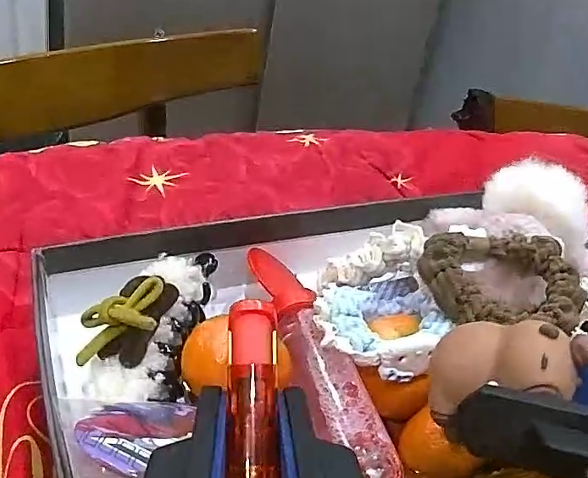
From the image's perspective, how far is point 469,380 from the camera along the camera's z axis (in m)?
0.12

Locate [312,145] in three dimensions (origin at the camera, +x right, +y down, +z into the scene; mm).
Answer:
(14, -69, 378)

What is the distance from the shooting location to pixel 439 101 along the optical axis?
135.6 cm

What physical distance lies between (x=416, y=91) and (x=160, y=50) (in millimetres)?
1004

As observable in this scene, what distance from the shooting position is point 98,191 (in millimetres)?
292

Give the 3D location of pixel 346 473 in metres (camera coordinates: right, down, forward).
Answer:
(0.010, 0.043, 0.089)

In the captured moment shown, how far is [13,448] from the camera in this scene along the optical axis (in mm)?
153

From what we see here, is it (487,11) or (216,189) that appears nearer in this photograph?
(216,189)

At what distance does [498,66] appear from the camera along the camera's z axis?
45.57 inches

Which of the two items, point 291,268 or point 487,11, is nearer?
point 291,268

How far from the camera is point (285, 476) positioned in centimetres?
9.0

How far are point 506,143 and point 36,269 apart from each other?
0.44 meters

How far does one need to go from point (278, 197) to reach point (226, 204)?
0.04 meters

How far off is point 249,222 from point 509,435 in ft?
0.50

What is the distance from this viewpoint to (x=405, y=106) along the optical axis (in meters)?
1.38

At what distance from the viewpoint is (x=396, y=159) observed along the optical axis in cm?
39.2

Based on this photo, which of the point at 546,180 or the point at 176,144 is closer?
the point at 546,180

